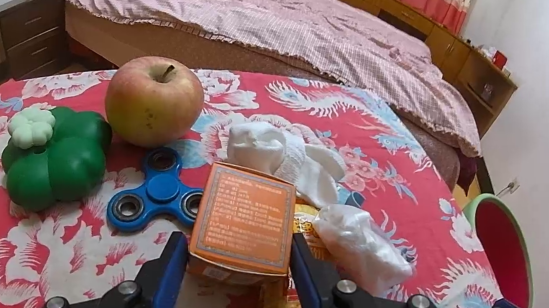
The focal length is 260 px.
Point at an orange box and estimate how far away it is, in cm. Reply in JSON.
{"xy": [243, 217], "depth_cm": 11.0}
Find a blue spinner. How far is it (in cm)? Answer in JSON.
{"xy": [156, 197], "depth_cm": 15.4}
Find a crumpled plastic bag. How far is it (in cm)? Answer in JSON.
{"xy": [361, 247], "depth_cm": 11.7}
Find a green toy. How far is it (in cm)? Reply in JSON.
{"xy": [55, 163], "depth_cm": 13.5}
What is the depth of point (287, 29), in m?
0.664
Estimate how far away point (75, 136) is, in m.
0.153
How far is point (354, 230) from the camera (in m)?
0.111
